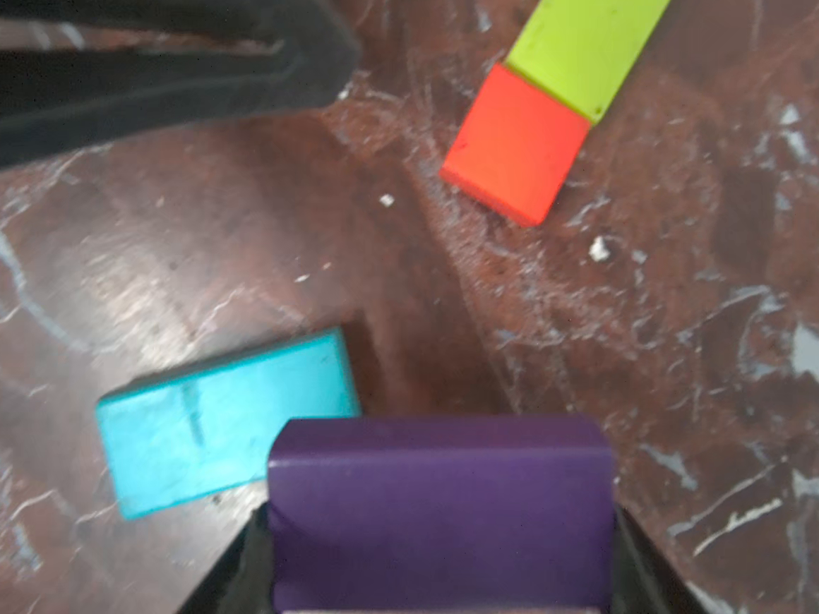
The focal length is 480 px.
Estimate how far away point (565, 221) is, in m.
0.14
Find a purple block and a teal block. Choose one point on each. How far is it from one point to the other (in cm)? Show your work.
Purple block: pixel (439, 515), depth ≈ 8.3 cm
Teal block: pixel (223, 421), depth ≈ 12.0 cm
Difference in the image plane ≈ 5.5 cm
Depth difference = 12.0 − 8.3 = 3.7 cm
Total distance = √(difference in the image plane² + depth difference²) = √(5.5² + 3.7²) = 6.6 cm
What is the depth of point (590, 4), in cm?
12.7
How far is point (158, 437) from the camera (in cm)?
11.9
